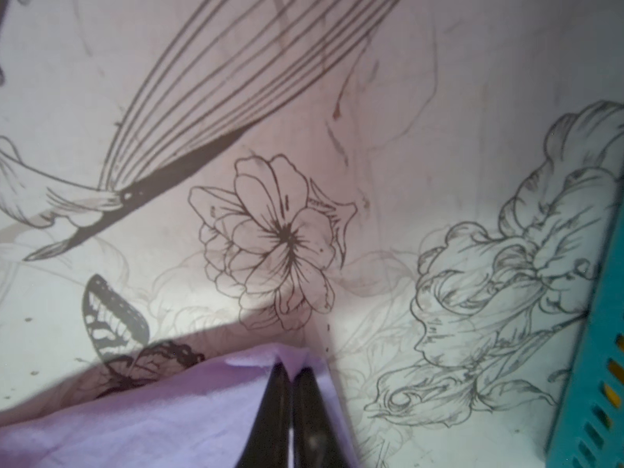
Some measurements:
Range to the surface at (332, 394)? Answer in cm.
11.0
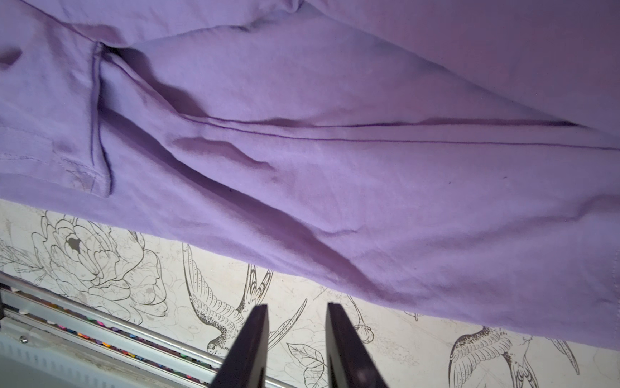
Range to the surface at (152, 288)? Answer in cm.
23.1
